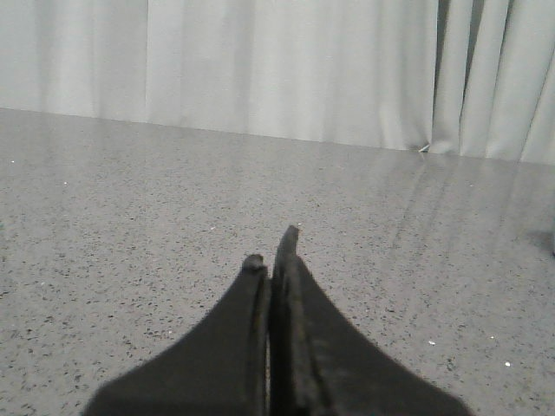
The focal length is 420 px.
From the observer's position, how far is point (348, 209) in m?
0.477

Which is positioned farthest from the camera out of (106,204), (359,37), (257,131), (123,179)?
(257,131)

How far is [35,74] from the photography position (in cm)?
74.8

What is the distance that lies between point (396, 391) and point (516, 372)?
238mm

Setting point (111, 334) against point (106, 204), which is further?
point (106, 204)

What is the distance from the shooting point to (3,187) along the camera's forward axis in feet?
1.419

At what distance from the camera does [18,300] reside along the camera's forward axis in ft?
0.867

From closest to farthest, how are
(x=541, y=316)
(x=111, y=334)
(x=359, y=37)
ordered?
(x=111, y=334)
(x=541, y=316)
(x=359, y=37)

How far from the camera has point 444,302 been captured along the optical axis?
31.4cm

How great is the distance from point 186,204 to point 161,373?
15.11 inches

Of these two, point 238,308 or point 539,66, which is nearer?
point 238,308

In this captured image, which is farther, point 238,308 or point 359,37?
point 359,37

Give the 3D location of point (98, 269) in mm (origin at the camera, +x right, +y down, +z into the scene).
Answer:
(-129, 58, 307)

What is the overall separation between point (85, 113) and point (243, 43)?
0.313m

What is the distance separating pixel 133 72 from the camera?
748mm

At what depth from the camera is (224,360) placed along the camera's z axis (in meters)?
0.066

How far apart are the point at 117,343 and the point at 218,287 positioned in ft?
0.262

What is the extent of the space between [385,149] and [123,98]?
1.592ft

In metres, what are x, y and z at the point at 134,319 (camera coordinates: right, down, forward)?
(-0.087, 0.079, 0.259)

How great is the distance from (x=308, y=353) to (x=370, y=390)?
0.044ft

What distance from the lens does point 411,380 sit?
0.214ft

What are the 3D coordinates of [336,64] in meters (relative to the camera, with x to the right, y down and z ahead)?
(0.103, -0.218, 0.749)

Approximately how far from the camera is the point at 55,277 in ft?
0.957
